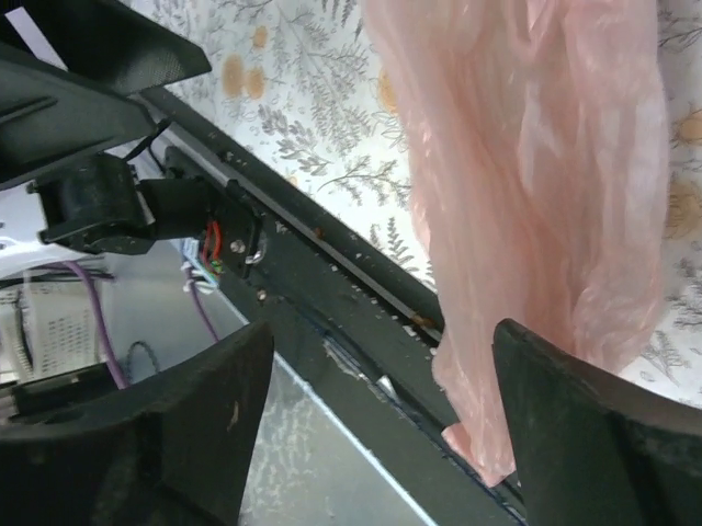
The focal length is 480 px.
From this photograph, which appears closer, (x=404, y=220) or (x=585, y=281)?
(x=585, y=281)

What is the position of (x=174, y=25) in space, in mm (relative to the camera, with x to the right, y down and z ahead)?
(-194, -264, 541)

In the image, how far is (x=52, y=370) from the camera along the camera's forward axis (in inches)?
33.70

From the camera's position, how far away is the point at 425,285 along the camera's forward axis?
0.33 m

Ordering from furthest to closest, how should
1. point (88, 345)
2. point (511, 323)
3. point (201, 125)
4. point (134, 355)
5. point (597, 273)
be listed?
point (88, 345) > point (134, 355) > point (201, 125) > point (597, 273) > point (511, 323)

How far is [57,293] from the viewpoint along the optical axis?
0.83 meters

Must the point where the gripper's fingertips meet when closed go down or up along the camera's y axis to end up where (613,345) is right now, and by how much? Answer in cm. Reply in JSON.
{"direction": "down", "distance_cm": 2.1}

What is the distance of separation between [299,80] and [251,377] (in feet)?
1.07

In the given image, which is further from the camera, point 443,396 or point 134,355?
point 134,355

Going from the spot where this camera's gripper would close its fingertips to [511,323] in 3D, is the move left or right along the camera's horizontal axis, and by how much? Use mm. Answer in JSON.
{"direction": "right", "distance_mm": 36}

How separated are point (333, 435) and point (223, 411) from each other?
33.8cm

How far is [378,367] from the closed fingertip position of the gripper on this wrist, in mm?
231

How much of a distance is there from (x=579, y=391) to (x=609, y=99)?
17.2cm

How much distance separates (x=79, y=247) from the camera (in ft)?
1.41

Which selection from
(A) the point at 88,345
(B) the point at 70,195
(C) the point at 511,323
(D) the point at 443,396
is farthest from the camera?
(A) the point at 88,345

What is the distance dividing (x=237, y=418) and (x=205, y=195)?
424mm

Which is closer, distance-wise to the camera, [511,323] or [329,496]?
[511,323]

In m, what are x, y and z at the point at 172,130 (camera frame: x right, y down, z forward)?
(-0.208, -0.155, 0.574)

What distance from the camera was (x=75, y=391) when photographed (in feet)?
2.54

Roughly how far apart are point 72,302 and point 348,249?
0.67 metres

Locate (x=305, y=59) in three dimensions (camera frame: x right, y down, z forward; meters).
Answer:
(-0.036, -0.166, 0.390)

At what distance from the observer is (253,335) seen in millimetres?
129

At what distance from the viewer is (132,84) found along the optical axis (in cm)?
25.3

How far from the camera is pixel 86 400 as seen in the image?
0.77 meters

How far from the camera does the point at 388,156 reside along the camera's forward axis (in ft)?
1.11

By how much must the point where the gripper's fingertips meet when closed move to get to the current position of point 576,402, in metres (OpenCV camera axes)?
(0.030, 0.005, -0.068)

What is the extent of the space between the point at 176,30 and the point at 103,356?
2.013ft
